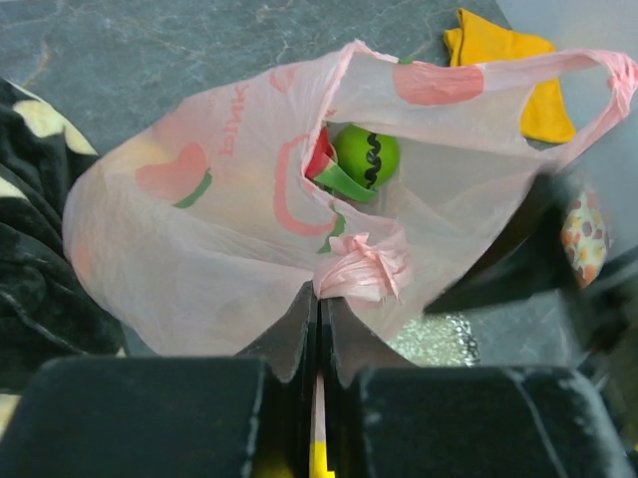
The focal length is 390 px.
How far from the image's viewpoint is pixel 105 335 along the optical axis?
1.104ft

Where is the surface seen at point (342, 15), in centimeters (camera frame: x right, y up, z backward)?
(2.7, 34.1, -58.8)

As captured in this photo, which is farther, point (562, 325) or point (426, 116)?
point (562, 325)

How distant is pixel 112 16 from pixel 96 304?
34.4 cm

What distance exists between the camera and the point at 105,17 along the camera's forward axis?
45.0 centimetres

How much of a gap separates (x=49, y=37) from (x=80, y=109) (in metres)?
0.090

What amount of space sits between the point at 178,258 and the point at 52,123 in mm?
210

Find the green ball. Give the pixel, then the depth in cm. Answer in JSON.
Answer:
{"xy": [367, 157], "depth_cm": 44.2}

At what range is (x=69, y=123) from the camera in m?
0.383

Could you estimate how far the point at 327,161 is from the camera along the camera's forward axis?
0.430 metres

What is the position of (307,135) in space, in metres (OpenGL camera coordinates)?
(-0.011, 0.069, -0.259)

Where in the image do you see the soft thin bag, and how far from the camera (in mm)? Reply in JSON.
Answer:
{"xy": [199, 249], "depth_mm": 286}

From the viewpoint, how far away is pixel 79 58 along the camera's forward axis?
42.6cm

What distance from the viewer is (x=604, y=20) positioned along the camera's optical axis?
2.172 ft

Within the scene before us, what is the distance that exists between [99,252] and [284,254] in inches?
6.20

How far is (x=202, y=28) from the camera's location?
0.493 meters

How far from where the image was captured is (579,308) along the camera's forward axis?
0.205 meters

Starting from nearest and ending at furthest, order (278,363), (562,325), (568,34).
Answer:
(278,363), (562,325), (568,34)

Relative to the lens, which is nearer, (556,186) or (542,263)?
(556,186)
